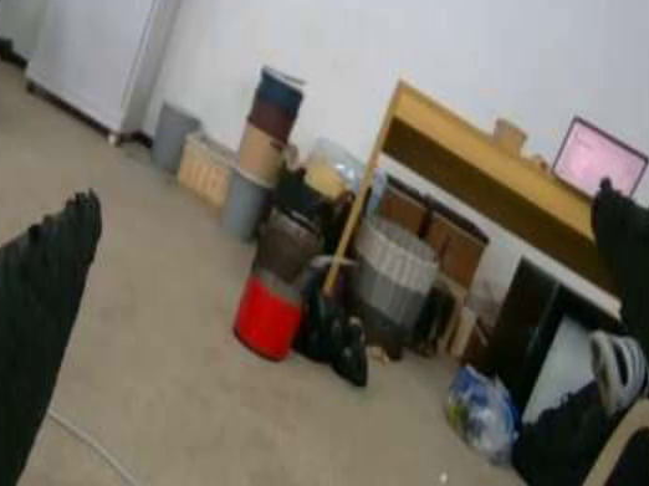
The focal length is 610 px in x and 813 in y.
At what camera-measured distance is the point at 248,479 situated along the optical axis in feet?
4.12

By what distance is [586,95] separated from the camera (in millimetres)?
3193

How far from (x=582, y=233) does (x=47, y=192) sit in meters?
1.94

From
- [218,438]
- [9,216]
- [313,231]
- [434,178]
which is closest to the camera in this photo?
[218,438]

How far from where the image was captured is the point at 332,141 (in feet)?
10.97

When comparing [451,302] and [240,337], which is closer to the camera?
[240,337]

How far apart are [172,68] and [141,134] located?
1.078ft

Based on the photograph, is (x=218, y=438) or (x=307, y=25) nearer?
(x=218, y=438)

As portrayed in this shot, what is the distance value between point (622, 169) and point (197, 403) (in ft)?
5.85

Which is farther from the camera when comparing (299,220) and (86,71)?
(86,71)

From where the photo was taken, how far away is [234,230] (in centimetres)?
276.0

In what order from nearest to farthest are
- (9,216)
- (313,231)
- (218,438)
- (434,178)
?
(218,438), (9,216), (313,231), (434,178)

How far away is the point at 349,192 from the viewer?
2521 millimetres

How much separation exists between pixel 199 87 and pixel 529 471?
225.0 centimetres

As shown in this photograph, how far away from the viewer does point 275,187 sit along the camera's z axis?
9.082 ft

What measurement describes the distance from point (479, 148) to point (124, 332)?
1407mm

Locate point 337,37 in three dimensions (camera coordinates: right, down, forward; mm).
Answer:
(69, -836, 3258)

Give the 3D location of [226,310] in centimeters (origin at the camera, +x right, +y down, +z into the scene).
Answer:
(-32.1, 16.3, 197.7)

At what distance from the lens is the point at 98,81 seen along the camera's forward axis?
9.798 feet

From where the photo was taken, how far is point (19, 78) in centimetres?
306.6

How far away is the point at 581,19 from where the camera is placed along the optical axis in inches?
123.73

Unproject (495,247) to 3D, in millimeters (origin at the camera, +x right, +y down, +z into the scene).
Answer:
(893, 17, 3206)

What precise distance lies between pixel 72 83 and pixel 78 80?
0.04 meters
